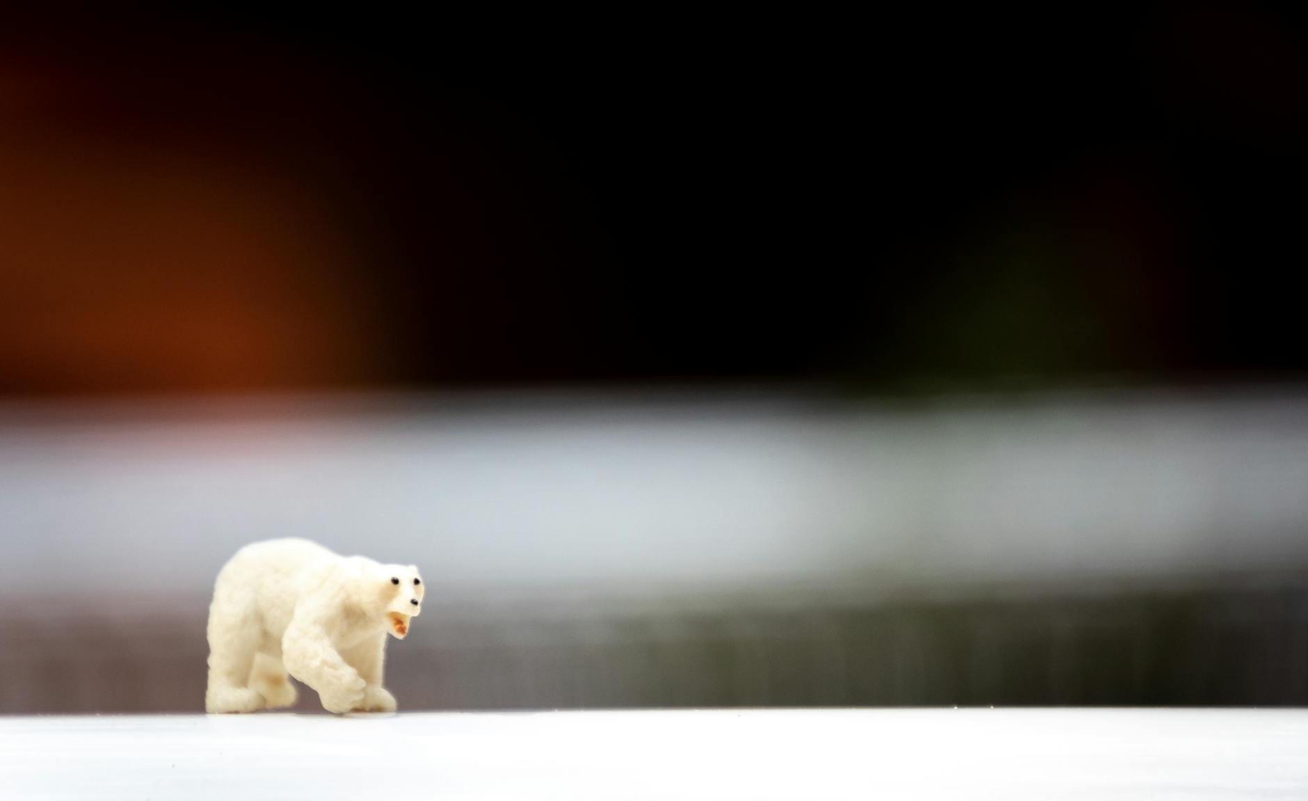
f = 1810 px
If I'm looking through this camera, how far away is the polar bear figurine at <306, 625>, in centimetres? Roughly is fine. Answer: 21 cm
